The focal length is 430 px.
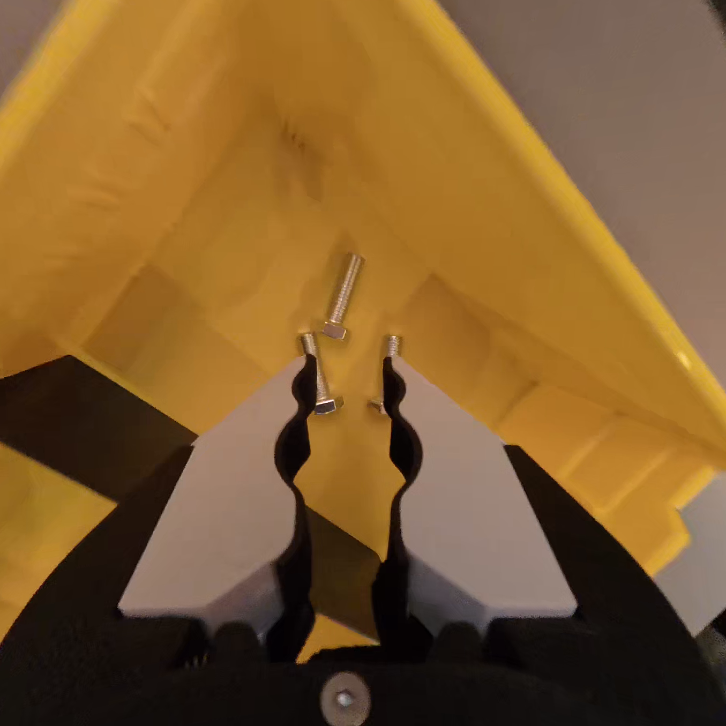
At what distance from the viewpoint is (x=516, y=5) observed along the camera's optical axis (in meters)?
0.194

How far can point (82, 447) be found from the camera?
133 millimetres

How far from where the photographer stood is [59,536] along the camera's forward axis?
0.650ft

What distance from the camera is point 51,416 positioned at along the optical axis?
0.442 feet

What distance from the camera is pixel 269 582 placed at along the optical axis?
0.211ft

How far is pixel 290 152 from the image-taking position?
185 millimetres

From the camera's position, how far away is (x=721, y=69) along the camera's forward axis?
0.713ft

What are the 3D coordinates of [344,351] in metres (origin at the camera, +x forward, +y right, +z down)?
(0.207, -0.009, -0.004)

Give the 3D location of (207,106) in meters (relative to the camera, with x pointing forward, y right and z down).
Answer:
(0.140, -0.049, -0.078)

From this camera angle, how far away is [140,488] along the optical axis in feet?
0.260

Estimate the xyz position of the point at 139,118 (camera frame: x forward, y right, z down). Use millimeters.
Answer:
(113, -57, -60)

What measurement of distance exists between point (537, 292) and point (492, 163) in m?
0.053

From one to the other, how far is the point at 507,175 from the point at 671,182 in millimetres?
165

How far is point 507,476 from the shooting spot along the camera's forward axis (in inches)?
3.37

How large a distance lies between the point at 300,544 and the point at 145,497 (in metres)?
0.032
